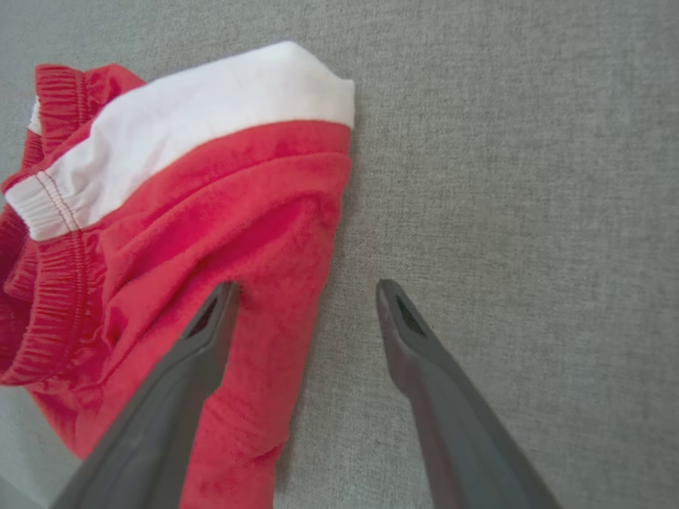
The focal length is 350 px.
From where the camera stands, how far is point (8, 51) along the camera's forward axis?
0.230m

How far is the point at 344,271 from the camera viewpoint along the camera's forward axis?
125 mm

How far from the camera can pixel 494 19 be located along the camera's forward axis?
118 mm

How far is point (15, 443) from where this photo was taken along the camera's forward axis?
0.202 metres

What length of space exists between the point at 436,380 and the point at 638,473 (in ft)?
0.255

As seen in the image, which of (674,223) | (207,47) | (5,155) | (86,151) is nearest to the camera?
(674,223)

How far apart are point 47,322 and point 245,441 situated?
0.085m

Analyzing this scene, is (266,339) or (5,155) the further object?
(5,155)

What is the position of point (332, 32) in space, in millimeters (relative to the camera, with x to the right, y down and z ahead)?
(-3, -89, 136)

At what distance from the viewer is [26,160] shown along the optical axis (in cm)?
13.9

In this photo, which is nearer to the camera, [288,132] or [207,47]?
[288,132]

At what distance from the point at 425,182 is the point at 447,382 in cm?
7.0

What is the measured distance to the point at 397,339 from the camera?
0.274ft

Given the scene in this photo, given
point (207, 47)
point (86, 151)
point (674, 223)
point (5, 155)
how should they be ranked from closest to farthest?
point (674, 223)
point (86, 151)
point (207, 47)
point (5, 155)

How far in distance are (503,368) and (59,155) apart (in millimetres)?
173

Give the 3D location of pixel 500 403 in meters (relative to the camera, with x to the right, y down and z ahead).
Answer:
(0.049, 0.046, 0.109)

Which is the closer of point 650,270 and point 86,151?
point 650,270

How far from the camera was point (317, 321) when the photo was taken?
0.128 m

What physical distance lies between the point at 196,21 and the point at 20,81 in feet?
0.512

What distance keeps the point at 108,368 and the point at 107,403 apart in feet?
0.041

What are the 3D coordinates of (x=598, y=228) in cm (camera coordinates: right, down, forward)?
(7.5, -0.7, 10.3)

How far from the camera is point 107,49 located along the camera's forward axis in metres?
0.182

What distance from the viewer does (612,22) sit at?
10.7cm
